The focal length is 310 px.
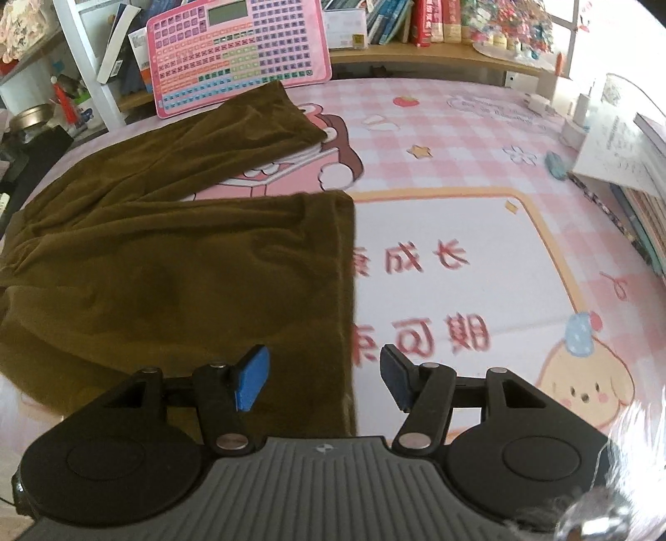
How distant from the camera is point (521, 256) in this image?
0.21 m

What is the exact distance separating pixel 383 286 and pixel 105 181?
1.173ft

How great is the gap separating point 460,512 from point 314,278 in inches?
7.03

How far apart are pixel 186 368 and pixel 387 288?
0.470ft

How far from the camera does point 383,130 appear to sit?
0.34 meters

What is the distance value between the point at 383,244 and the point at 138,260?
8.18 inches

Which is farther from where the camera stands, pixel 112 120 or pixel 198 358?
pixel 112 120

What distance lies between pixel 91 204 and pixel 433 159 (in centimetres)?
41.0

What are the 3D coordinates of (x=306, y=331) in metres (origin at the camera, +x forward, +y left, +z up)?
(0.185, 0.009, -0.032)

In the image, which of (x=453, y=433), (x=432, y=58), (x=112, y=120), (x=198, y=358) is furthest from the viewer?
(x=112, y=120)

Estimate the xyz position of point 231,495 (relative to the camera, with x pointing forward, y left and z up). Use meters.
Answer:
(0.041, 0.015, -0.036)

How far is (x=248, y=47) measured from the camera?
41.0 cm

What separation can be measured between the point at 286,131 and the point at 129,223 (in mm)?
204

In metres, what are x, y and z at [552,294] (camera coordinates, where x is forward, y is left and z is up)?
(0.190, -0.176, -0.013)

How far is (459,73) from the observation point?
1.733ft

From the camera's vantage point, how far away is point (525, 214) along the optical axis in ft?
0.78

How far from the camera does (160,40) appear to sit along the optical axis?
38.4 centimetres

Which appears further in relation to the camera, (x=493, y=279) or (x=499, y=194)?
(x=499, y=194)

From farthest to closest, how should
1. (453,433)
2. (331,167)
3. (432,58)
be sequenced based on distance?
(432,58) → (331,167) → (453,433)

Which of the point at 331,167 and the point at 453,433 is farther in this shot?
the point at 331,167

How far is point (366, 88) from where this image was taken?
1.379 feet

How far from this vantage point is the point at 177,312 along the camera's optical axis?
20.8cm

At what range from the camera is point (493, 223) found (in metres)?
0.23
